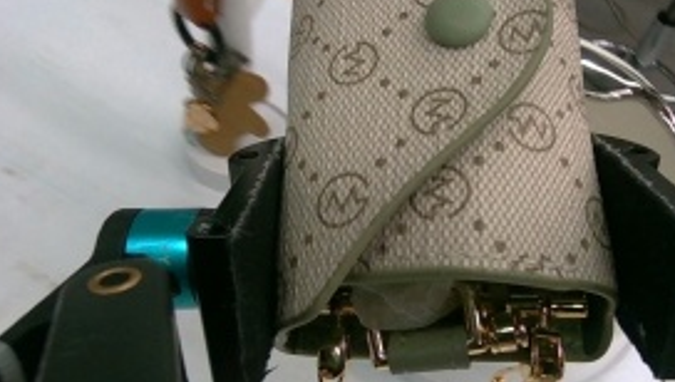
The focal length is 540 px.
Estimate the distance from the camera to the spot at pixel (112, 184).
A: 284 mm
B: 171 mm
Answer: A
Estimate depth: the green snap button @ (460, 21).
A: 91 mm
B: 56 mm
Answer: A
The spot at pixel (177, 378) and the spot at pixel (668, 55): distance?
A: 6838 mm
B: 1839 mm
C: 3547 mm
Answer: B
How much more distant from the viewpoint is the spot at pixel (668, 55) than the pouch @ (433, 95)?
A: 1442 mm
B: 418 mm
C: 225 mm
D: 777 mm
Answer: A
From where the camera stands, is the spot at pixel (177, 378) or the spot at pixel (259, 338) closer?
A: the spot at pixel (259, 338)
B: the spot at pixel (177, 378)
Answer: B
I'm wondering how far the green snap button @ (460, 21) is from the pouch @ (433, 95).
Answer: 14 mm
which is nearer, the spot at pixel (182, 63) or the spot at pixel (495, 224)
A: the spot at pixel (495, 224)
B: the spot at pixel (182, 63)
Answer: A
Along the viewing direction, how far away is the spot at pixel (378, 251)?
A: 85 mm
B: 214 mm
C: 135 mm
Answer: A
